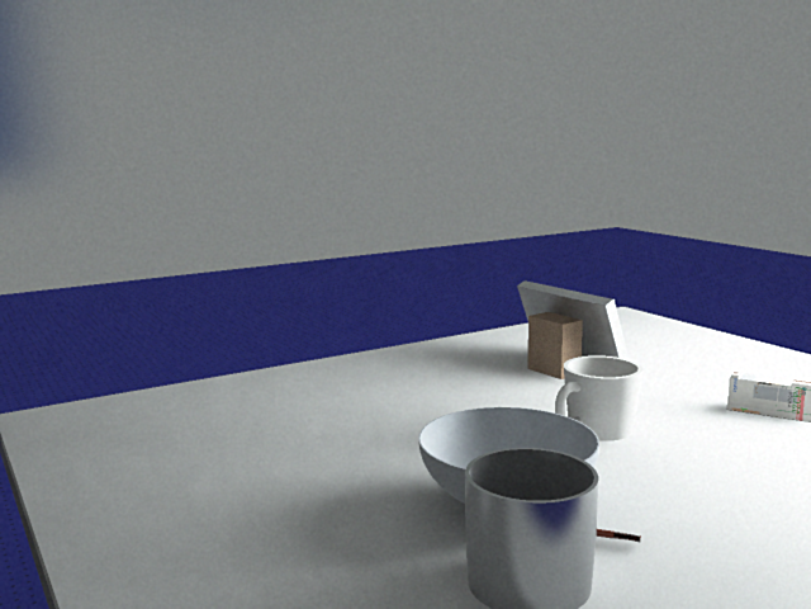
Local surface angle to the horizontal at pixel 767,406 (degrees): 90
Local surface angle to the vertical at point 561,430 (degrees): 16
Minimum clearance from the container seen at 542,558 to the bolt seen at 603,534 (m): 0.036
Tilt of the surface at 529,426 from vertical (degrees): 20
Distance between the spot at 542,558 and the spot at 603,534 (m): 0.125
